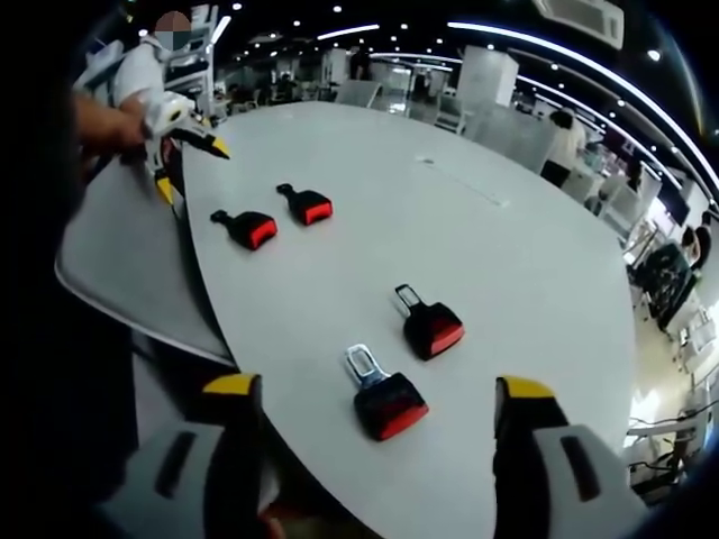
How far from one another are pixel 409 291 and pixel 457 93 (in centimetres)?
431.2

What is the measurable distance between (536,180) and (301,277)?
972mm

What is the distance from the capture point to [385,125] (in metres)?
0.927

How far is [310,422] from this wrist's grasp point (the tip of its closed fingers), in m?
0.093

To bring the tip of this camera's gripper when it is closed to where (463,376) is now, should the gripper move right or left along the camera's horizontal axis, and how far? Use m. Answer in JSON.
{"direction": "right", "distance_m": 0.093}

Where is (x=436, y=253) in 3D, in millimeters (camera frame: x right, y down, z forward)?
(100, -32, 332)

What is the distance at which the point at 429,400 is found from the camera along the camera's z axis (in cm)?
19.4

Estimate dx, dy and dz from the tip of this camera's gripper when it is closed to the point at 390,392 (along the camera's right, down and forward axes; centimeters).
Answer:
(1.4, 3.2, 4.8)

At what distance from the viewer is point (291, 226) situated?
344mm

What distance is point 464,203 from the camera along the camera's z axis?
45.2cm

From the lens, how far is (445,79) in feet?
9.196

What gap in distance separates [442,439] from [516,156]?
1164mm

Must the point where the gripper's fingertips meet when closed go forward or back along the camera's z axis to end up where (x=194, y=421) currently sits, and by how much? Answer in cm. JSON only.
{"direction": "back", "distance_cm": 6.6}

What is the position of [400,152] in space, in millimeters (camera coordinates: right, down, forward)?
(99, -370, 641)

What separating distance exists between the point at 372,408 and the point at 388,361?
0.060 m

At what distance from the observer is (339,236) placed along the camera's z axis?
0.336 meters

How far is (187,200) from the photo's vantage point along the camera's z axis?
391 mm

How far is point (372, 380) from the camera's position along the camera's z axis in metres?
0.200

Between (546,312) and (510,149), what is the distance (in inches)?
37.84

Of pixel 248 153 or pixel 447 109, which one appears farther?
pixel 447 109

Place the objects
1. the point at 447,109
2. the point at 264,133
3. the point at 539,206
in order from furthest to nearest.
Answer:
the point at 447,109 → the point at 264,133 → the point at 539,206

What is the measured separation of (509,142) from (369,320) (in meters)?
1.131

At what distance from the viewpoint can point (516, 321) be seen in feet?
0.866

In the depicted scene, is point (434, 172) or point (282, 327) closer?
point (282, 327)

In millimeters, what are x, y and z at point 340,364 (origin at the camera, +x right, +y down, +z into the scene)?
(-25, 83, 211)

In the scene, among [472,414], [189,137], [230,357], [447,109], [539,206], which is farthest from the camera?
[447,109]
